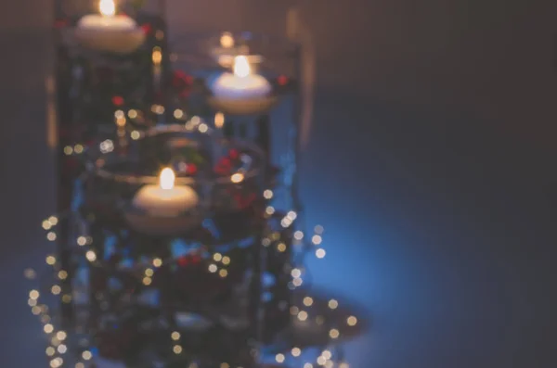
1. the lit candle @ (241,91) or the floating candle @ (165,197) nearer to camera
floating candle
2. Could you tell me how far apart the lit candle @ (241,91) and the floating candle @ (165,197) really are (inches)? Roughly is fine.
7
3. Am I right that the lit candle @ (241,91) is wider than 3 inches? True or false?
False
